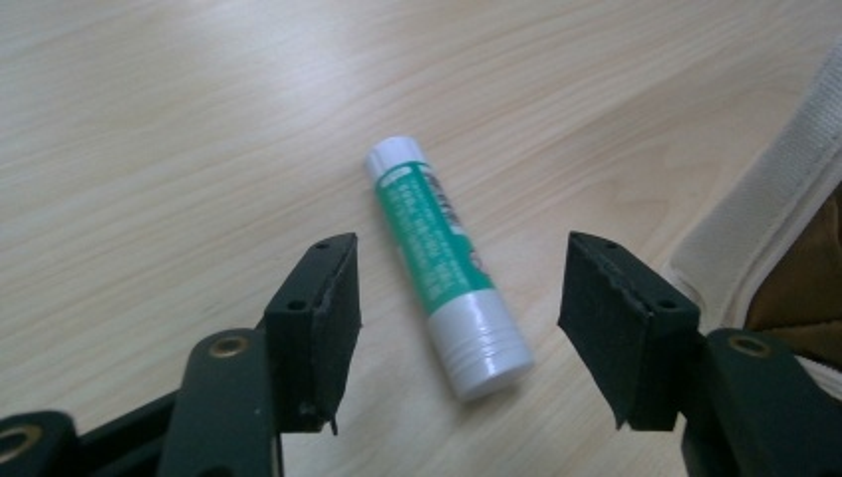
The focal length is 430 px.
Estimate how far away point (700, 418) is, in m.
0.068
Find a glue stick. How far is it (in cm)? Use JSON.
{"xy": [477, 340], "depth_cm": 13.2}
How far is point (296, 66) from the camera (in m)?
0.230
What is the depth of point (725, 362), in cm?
6.4
